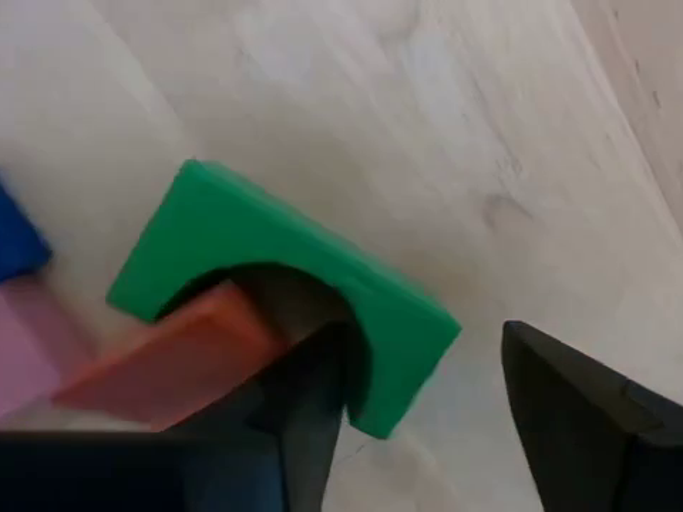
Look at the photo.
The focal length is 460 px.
(1) What is the distance between the green arch block at (286, 293) and the thin orange block at (165, 364), measured point to point in cm? Don't use digits.
Solution: Three centimetres.
(2) For this image, determine the depth of the green arch block at (286, 293). [cm] Don't use digits.
Solution: Eleven centimetres.
(3) Does the spot at (178, 211) sit beyond the 4.4 centimetres mark from the camera? Yes or no?
Solution: Yes.
(4) quick q: the spot at (33, 198) under 5 centimetres from the cam? Yes or no?
Solution: No.
(5) how far is it the spot at (178, 211) to the spot at (474, 134)
[cm] Don't use digits.
Solution: Seven centimetres.
(6) What's the distance to the thin orange block at (165, 364) from the camera position in cm? Don't use digits.
Solution: Nine centimetres.
(7) Less than 20 centimetres from the camera: is that where the spot at (125, 280) is? Yes or no?
Solution: Yes.
(8) The spot at (474, 134) is how far from the camera in cm? Don't use digits.
Solution: Eleven centimetres.
